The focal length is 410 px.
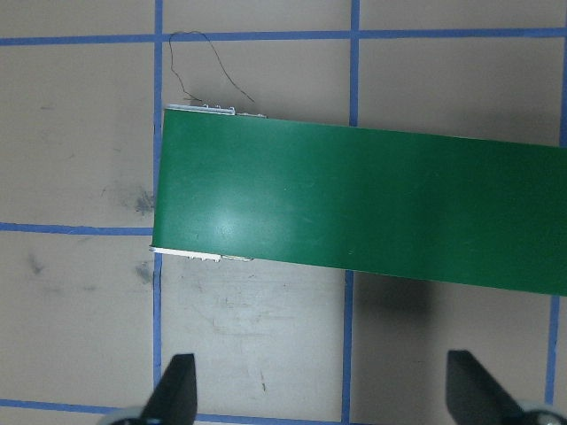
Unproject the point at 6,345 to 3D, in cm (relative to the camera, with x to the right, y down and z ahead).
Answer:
(-37.6, 18.0, 54.6)

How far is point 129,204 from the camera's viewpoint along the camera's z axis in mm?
523

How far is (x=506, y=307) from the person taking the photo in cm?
48.7

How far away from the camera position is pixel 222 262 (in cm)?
51.6

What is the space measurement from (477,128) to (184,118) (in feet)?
1.103

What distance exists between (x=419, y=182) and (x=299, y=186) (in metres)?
0.126

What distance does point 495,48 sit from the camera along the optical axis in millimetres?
477

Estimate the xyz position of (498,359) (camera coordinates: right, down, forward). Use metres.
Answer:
(0.253, 0.177, 0.491)

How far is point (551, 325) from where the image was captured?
1.586 feet

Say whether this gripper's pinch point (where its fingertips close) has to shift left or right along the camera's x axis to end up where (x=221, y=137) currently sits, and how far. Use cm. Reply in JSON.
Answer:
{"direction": "left", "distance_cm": 8.2}

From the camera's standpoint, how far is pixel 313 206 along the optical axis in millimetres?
437

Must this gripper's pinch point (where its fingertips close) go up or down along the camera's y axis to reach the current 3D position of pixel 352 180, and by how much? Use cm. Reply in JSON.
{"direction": "up", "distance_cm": 9.2}

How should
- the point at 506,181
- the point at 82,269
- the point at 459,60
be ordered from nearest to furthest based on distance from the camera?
the point at 506,181, the point at 459,60, the point at 82,269

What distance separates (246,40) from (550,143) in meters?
0.380

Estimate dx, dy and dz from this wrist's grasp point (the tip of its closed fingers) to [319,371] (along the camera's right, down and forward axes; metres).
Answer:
(0.028, 0.141, 0.350)

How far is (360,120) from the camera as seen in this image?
1.619 feet

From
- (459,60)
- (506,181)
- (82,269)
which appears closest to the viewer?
(506,181)

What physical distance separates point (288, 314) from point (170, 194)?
20.6 cm

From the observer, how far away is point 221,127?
439mm

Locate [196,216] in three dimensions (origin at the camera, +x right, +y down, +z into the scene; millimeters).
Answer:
(-99, 5, 446)

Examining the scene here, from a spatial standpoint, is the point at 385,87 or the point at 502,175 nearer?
the point at 502,175

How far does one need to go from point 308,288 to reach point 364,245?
0.110 m

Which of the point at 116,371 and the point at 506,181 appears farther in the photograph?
the point at 116,371

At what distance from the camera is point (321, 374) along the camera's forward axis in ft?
1.674

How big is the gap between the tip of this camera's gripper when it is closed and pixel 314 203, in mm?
285

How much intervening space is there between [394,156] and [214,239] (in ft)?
0.693

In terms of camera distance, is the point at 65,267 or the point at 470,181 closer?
the point at 470,181
